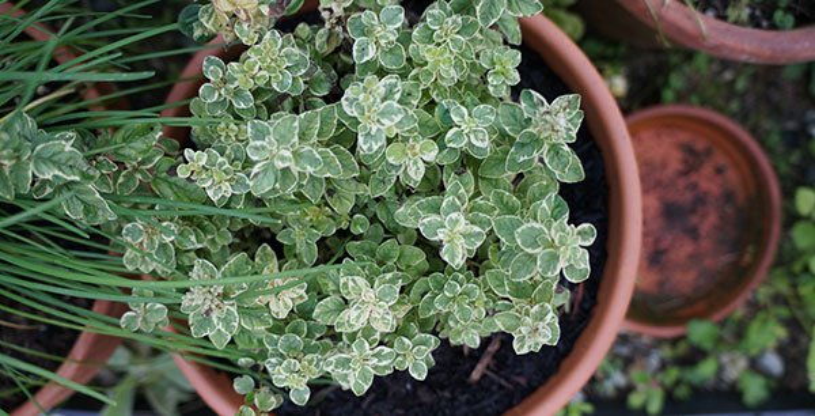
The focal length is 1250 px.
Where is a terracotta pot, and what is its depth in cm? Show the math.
Location: (698, 218)
Edges: (679, 335), (704, 109)
Span in pixels = √((704 - 679)² + (335 - 109)²) = 227 px
Actual span ≈ 13.0 cm
Distance = focal length · actual span / span in pixels = 1250 · 13.0 / 227 = 71.6 cm
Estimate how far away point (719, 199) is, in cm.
71.9
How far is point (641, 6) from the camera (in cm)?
59.0
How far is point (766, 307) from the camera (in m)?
0.727
